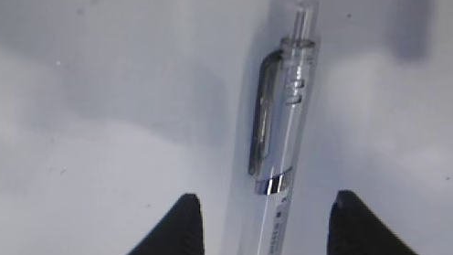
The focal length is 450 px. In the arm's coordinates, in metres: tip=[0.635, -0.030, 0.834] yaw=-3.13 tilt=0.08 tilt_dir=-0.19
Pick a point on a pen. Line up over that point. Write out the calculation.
Pen: pixel (286, 74)
Where the gripper would land: (267, 154)
Error right in the image ~ 0.005 m
Error up in the image ~ 0.027 m
Image right, in the arm's axes = (cos(yaw), sin(yaw)) = (cos(-3.13), sin(-3.13)) = (-1.000, -0.012)
Image up, in the arm's axes = (-sin(yaw), cos(yaw)) = (0.012, -1.000)
Move = error right * image right + error up * image up = 0.005 * (-1.000, -0.012) + 0.027 * (0.012, -1.000) = (-0.005, -0.027) m
New position = tip + move = (0.635, -0.030) + (-0.005, -0.027) = (0.630, -0.057) m
Length of the move = sqrt((-0.005)**2 + (-0.027)**2) = 0.027 m
Lined up to begin with (within 0.02 m)? 0.027 >= 0.02, so no
